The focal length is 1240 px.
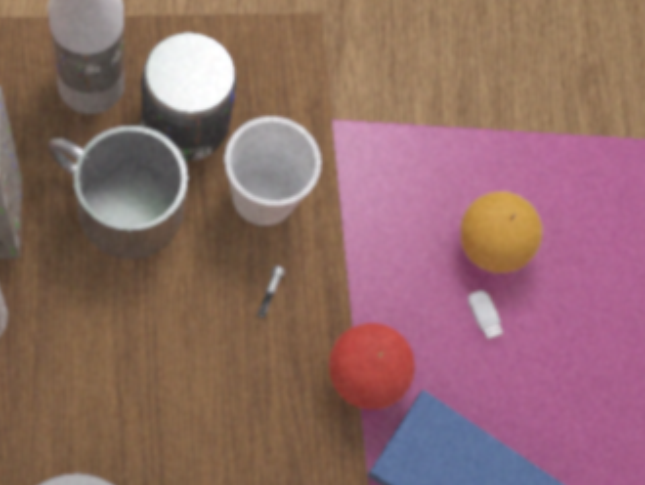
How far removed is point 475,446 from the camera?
103.7 centimetres

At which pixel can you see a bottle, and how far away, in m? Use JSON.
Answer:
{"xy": [86, 26], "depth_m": 0.971}

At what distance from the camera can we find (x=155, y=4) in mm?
1975

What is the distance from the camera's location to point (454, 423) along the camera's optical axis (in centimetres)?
104.1

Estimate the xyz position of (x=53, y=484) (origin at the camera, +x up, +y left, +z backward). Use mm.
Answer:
(-185, 206, -954)

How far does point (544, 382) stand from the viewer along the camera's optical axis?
1089 millimetres

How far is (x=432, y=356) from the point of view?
1.08 m

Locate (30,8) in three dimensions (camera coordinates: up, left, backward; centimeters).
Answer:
(37.1, 46.5, -194.2)

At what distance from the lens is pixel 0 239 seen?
3.311 ft

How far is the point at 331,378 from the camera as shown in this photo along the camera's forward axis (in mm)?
1030

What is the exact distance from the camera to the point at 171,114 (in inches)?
40.36
